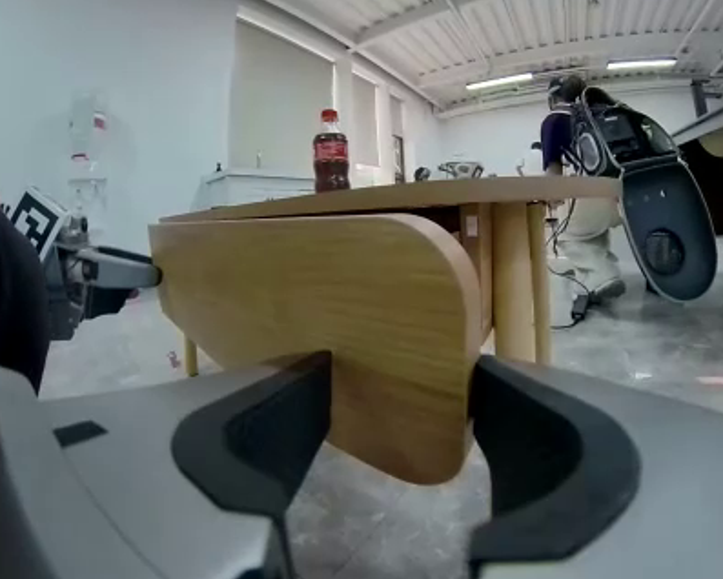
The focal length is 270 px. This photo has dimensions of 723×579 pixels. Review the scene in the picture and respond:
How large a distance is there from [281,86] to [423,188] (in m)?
3.36

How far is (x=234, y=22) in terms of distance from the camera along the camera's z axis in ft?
5.93

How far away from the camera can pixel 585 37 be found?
2075 mm

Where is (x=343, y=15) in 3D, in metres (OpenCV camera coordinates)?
(-0.371, -3.321, 2.386)

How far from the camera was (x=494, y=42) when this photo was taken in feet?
8.91

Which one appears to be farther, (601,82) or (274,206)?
(601,82)

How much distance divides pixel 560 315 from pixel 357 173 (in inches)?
135.48

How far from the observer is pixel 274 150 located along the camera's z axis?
2.66 meters

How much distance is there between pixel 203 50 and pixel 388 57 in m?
2.94

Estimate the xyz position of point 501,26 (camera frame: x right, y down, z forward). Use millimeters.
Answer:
(1807, -3481, 2310)

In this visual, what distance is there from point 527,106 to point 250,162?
5.14 metres

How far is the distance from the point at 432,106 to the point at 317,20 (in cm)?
347.6

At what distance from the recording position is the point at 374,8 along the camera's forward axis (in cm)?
224.1

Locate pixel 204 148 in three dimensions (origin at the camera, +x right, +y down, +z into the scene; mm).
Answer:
(-1359, -1105, 2002)

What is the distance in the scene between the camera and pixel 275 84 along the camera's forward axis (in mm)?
2470

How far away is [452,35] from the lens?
2.69 meters

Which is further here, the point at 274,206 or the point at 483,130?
the point at 483,130

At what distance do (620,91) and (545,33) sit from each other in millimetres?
2141

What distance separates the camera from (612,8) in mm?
1352

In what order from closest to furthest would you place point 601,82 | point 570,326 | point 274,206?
point 274,206, point 570,326, point 601,82

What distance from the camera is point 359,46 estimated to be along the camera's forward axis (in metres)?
2.81

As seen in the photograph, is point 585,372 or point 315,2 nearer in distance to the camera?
point 585,372

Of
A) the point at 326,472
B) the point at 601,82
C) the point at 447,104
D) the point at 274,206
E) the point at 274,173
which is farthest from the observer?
the point at 447,104
